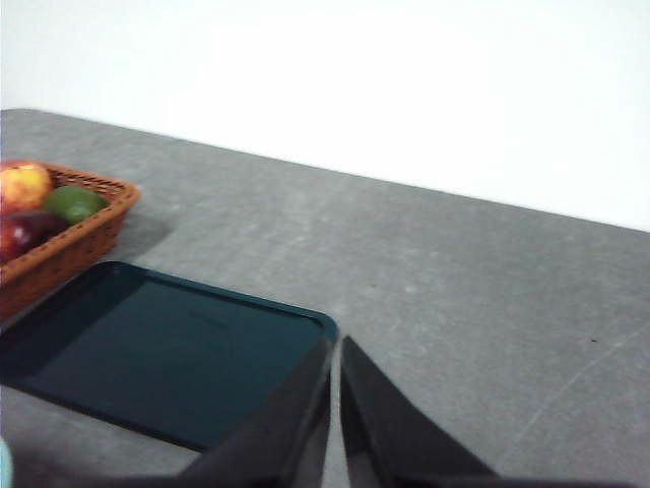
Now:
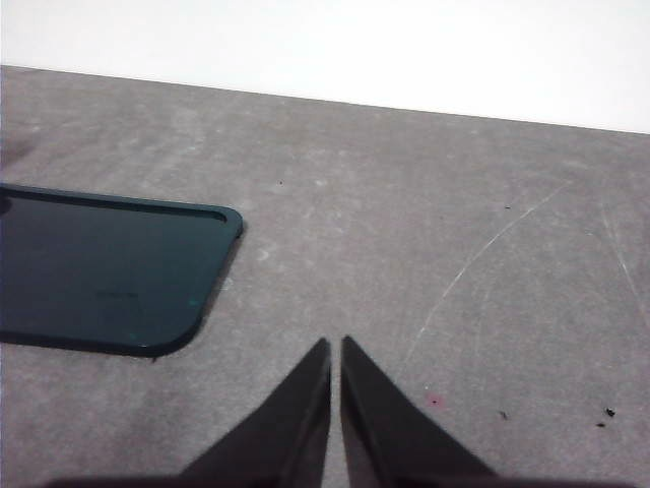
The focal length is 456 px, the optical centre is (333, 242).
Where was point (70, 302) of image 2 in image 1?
[196, 401]
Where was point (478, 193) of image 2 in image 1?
[565, 318]
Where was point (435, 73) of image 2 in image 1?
[535, 174]
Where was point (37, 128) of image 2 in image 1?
[176, 207]
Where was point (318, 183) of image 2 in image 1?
[407, 289]
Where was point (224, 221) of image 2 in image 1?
[322, 329]
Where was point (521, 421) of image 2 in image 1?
out of view
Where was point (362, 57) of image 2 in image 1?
[462, 153]
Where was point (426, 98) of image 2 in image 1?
[523, 195]
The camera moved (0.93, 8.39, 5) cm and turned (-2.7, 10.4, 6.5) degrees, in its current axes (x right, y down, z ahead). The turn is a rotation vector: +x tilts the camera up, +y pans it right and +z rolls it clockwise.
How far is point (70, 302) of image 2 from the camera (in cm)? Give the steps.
In image 1: (196, 401)
Lens distortion: small
Corrected for the turn = (196, 401) rotated by (2.7, -10.4, -6.5) degrees = (122, 408)
Disparity in y = 408 − 302 = 106 px
Pixels from centre = 408 − 242 = 166 px
Depth = (focal length × move down − pixels from centre × move ahead) ÷ disparity = (456 × 8.39 − 166 × 5) ÷ 106 = (3825.84 − 830) ÷ 106 = 2995.84 ÷ 106 = 28.3 cm
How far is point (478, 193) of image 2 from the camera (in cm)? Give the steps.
In image 1: (565, 318)
Lens distortion: small
Corrected for the turn = (565, 318) rotated by (2.7, -10.4, -6.5) degrees = (473, 271)
Disparity in y = 271 − 193 = 78 px
Pixels from centre = 271 − 242 = 29 px
Depth = (focal length × move down − pixels from centre × move ahead) ÷ disparity = (456 × 8.39 − 29 × 5) ÷ 78 = (3825.84 − 145) ÷ 78 = 3680.84 ÷ 78 = 47.2 cm
